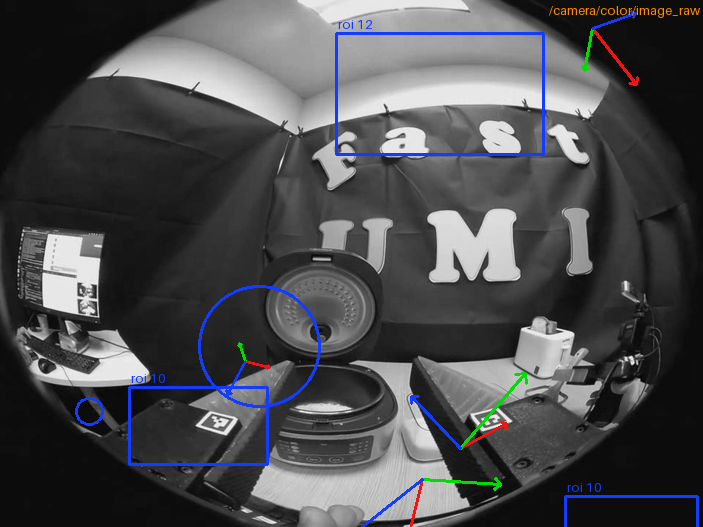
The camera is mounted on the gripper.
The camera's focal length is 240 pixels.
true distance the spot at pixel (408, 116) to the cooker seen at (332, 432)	134 centimetres
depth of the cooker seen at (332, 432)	20 centimetres
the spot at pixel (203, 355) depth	76 centimetres
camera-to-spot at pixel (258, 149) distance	106 centimetres
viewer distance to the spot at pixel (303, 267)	38 centimetres
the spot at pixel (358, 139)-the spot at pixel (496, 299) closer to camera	the spot at pixel (496, 299)
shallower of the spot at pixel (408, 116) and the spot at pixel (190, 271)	the spot at pixel (190, 271)
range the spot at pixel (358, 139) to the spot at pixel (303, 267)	99 centimetres
